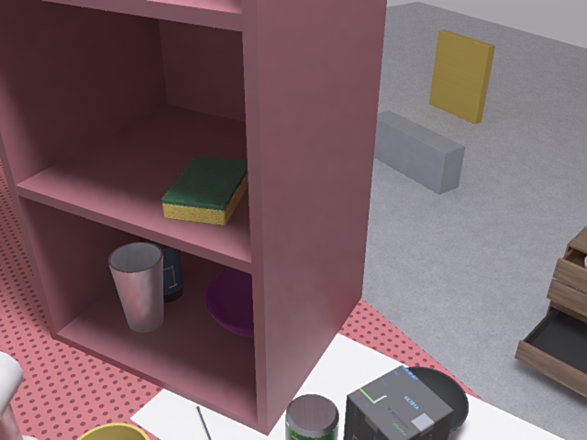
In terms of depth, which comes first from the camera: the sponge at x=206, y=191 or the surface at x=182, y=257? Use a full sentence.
In this photo, of the sponge at x=206, y=191 and the surface at x=182, y=257, the one closer to the camera is the sponge at x=206, y=191.
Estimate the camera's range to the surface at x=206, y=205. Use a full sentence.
From the look of it, the surface at x=206, y=205 is 64.4 centimetres from the camera.
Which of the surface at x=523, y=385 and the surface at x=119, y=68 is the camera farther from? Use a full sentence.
Out of the surface at x=523, y=385 and the surface at x=119, y=68, the one further from the camera is the surface at x=523, y=385.
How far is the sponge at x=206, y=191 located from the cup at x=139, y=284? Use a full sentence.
Between the sponge at x=206, y=191 and the cup at x=139, y=284, the distance is 21.0 centimetres.
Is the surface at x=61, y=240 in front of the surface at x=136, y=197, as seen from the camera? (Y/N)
N
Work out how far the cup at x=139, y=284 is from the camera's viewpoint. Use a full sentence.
The range from the camera to the cup at x=139, y=284 is 80.4 centimetres.
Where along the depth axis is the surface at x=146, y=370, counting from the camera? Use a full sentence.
Along the camera's viewing axis, the surface at x=146, y=370 is 79.9 centimetres out.
